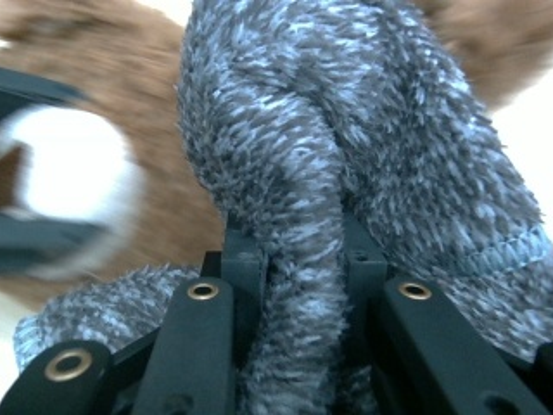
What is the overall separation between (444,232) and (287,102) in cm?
4.8

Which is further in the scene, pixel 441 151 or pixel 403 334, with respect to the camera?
pixel 441 151

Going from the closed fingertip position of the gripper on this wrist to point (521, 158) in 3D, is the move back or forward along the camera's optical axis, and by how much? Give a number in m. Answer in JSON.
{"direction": "forward", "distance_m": 0.153}

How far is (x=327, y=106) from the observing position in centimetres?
8.3

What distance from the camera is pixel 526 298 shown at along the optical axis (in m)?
0.086

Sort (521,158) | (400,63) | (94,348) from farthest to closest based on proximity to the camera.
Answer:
(521,158), (400,63), (94,348)

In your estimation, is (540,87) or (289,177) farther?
(540,87)

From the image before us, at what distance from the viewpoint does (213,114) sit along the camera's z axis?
0.080 m

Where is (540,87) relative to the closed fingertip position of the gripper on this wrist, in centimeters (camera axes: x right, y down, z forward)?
(19.8, -9.8, 18.4)

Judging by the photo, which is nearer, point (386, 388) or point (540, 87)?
point (386, 388)

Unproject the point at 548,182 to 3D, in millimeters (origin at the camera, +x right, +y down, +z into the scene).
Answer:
(182, -17, 260)

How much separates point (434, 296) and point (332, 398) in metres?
0.029

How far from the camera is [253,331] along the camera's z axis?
79 millimetres

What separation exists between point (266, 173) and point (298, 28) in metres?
0.032

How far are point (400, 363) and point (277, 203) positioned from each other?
0.037m

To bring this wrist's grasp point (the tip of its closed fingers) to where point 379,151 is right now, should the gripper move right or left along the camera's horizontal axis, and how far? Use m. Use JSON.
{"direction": "right", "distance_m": 0.021}

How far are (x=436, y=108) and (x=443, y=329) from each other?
0.049 metres

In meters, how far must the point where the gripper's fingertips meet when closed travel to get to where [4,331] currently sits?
0.155

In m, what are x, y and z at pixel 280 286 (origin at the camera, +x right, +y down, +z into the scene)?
(0.001, 0.016, 0.078)

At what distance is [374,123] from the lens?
8.6 centimetres

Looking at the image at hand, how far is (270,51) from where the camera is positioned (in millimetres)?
80

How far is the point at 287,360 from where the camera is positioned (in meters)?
0.074

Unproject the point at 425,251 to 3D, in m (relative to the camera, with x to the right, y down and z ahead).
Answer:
(0.036, 0.011, 0.092)

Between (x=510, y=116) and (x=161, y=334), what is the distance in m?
0.301

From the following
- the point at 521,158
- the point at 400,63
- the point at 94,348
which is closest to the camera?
the point at 94,348

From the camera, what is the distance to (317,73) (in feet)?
0.267

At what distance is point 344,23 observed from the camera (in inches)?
3.26
